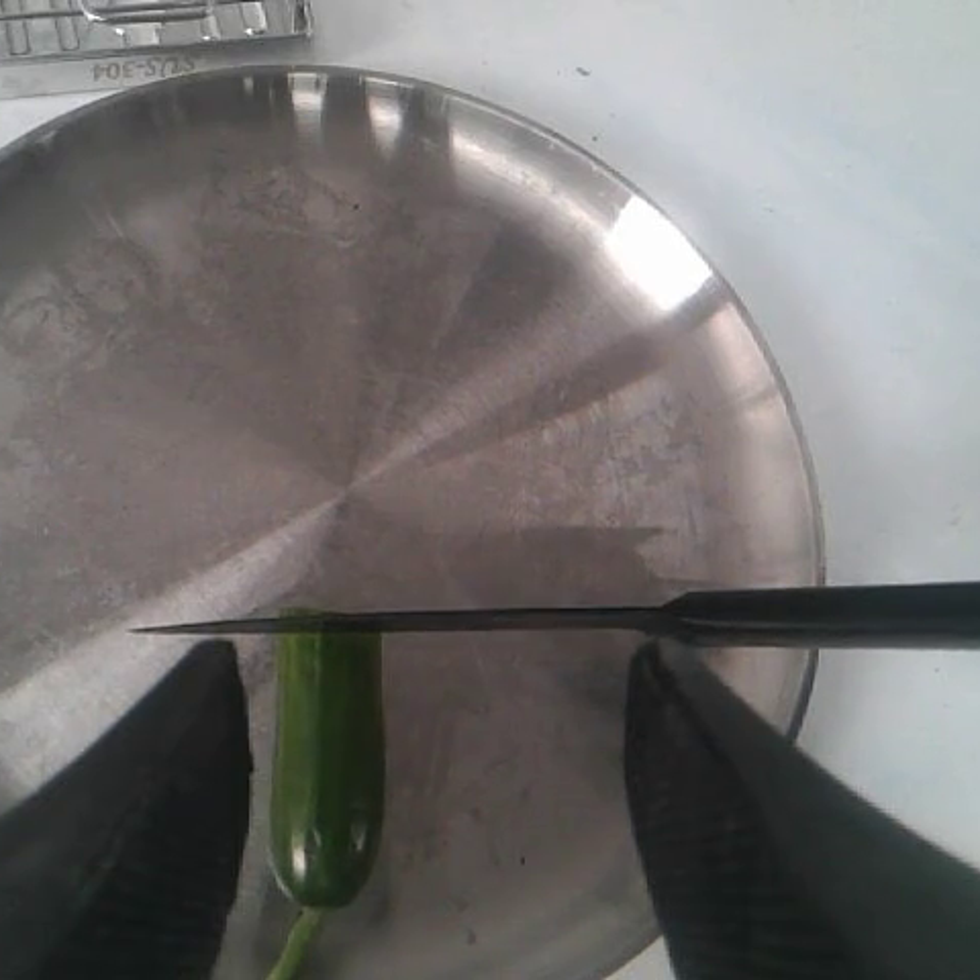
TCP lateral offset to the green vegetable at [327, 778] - left by 0.02 metres
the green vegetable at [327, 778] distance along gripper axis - 0.08 metres
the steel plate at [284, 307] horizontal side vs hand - left
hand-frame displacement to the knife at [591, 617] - right by 0.04 metres; down by 0.07 metres; forward by 0.14 metres
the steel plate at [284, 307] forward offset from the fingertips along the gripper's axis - 0.19 metres
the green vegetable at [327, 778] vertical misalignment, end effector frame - down by 0.08 metres
